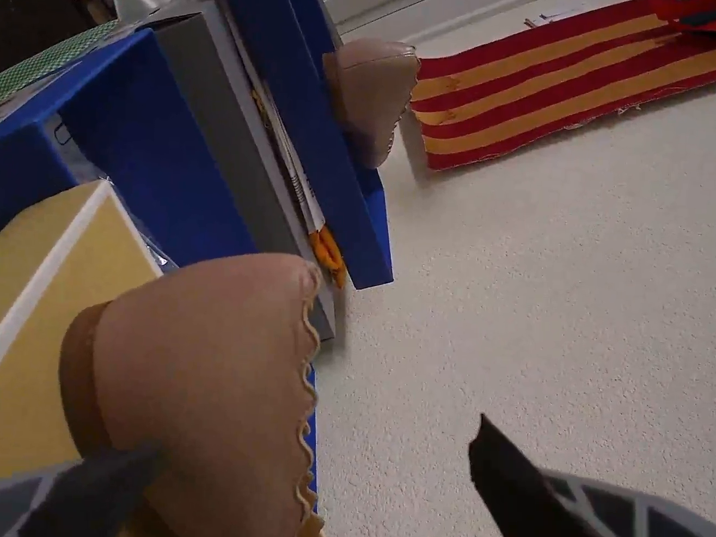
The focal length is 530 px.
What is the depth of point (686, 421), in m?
0.364
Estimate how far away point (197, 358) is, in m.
0.127
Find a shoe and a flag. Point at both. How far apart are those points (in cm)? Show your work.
Shoe: pixel (372, 75), depth ≈ 37.1 cm
Flag: pixel (483, 102), depth ≈ 78.4 cm
Difference in the image plane ≈ 27.0 cm
Depth difference = 78.4 − 37.1 = 41.3 cm
Total distance = √(difference in the image plane² + depth difference²) = √(27.0² + 41.3²) = 49.3 cm
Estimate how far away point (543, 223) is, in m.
0.571
